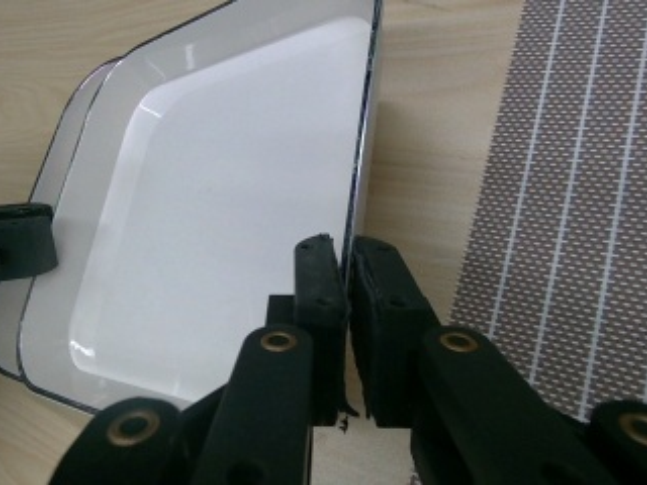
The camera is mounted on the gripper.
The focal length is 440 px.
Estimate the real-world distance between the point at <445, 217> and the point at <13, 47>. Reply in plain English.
The distance separating the point at <445, 217> and the point at <13, 47> is roughly 0.337 m.
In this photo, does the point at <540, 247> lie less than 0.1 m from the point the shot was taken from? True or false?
false
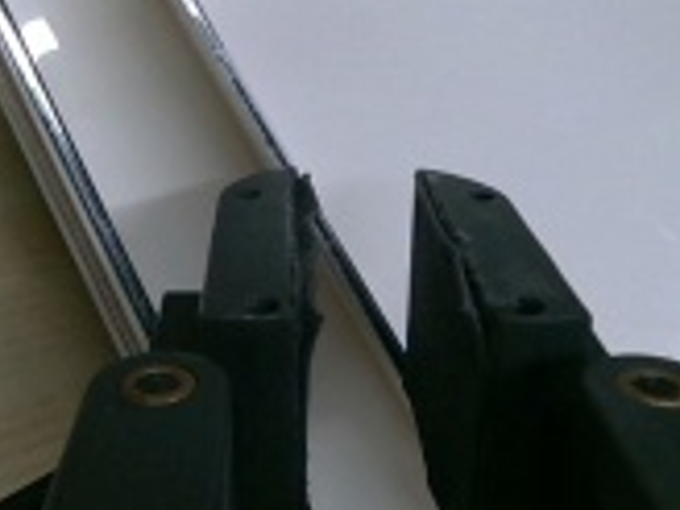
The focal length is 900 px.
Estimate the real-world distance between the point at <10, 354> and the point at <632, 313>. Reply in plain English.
The distance separating the point at <10, 354> and the point at <632, 313> is roughly 0.098 m.
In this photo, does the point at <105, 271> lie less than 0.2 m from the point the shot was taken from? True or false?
true
